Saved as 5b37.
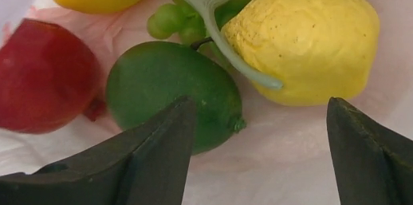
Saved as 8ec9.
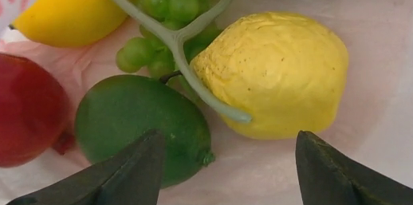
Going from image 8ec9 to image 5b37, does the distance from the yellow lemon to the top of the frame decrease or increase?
Decrease
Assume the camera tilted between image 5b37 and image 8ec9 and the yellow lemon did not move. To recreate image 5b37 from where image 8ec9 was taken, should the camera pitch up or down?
Down
